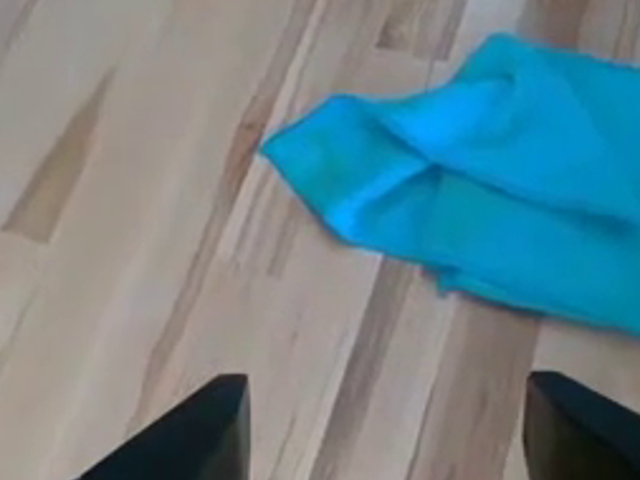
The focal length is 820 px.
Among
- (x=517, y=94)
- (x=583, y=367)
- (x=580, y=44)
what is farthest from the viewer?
(x=580, y=44)

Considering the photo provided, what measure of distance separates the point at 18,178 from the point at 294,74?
17.2cm

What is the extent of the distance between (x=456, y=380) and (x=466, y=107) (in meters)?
0.144

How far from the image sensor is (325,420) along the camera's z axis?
15.94 inches

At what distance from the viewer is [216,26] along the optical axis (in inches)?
19.94

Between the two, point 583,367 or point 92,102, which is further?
point 92,102

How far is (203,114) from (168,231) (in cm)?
7.5

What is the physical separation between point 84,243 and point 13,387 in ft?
0.283

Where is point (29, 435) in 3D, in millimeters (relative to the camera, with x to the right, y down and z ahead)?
(-150, 101, 418)

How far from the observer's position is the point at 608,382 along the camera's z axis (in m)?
0.397

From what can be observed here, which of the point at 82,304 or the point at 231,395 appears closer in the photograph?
the point at 231,395

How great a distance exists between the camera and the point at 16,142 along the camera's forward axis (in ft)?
1.603

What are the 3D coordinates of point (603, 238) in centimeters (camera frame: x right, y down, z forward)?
(14.2, 0.0, 41.0)

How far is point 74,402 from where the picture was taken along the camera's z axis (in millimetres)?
422

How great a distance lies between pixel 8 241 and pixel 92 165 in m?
0.064

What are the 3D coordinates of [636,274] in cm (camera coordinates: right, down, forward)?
(15.5, 1.7, 40.3)

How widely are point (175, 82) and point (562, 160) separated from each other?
0.229 m

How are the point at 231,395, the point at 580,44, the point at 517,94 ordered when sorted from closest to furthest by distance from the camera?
1. the point at 231,395
2. the point at 517,94
3. the point at 580,44

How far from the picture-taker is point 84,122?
0.489 meters

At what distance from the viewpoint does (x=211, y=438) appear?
0.272 ft

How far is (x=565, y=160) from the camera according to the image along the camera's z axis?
0.421m

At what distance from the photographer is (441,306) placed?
42.0 centimetres

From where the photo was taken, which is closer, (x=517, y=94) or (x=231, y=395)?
(x=231, y=395)
